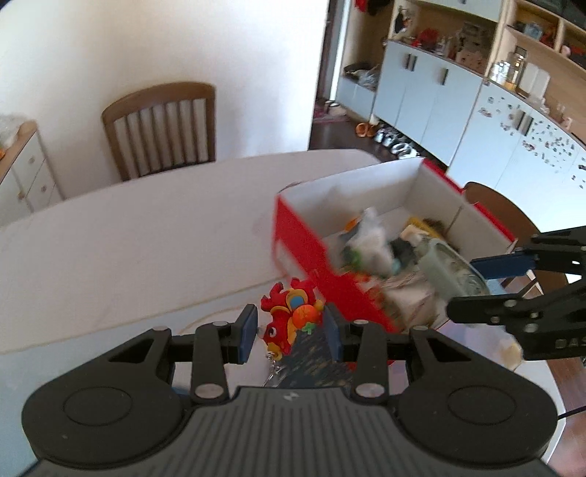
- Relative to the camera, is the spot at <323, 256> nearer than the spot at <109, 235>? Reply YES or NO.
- YES
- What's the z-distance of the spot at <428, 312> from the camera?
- Close to 0.283 metres.
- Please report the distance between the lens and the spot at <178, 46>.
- 0.784 metres or so.
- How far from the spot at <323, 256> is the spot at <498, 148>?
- 1.923 metres or so.
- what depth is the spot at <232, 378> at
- I'd say 0.263 metres.
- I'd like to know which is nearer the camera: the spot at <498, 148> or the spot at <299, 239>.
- The spot at <299, 239> sits closer.
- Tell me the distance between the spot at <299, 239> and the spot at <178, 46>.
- I get 1.004 metres.
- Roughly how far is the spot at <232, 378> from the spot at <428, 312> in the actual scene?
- Straight line: 0.231 metres.
